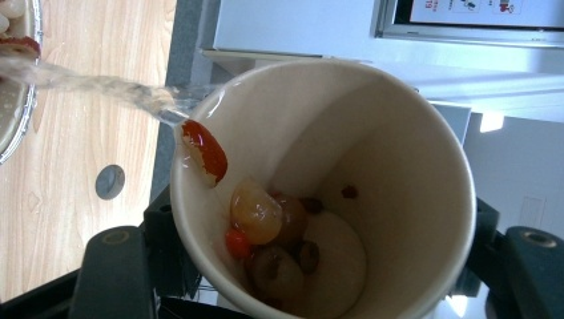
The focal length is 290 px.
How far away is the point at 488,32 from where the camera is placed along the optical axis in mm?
1222

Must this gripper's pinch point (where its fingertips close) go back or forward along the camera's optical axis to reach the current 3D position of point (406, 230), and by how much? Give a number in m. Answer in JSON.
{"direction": "back", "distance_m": 0.022}

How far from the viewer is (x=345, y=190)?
133 mm

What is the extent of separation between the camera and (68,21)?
30.6 centimetres

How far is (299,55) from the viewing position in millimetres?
1448

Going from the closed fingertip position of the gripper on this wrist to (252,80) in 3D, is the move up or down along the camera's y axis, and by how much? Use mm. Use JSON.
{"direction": "up", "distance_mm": 30}

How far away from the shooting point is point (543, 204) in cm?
169.4

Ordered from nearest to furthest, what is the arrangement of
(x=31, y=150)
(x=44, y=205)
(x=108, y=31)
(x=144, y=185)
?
(x=31, y=150) → (x=44, y=205) → (x=108, y=31) → (x=144, y=185)

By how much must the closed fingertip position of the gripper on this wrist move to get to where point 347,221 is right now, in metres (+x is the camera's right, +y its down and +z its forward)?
(0.023, 0.023, 0.027)

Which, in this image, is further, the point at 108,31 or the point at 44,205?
the point at 108,31

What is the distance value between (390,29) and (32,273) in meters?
1.457

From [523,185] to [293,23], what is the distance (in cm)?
164.5

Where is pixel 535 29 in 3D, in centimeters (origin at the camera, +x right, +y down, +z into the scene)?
(104.4, -53.2, 118.1)

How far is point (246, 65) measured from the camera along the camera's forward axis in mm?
1686

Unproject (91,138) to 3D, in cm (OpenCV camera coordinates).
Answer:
(-23.5, -2.5, 35.5)

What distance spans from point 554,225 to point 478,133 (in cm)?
67.5

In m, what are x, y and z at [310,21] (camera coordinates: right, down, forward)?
(0.144, -0.677, 1.418)

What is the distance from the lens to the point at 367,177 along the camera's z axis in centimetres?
11.4

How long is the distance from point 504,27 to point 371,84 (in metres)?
1.537

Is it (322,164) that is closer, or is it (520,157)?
(322,164)

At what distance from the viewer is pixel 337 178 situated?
0.438ft

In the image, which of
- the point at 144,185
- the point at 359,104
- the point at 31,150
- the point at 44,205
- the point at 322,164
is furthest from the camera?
the point at 144,185

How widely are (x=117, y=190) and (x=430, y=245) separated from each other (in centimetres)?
43.4

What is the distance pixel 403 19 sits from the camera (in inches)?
51.09

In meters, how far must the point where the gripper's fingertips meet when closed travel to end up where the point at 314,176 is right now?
0.027

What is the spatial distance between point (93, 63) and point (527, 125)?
213.9 centimetres

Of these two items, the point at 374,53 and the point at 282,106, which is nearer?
the point at 282,106
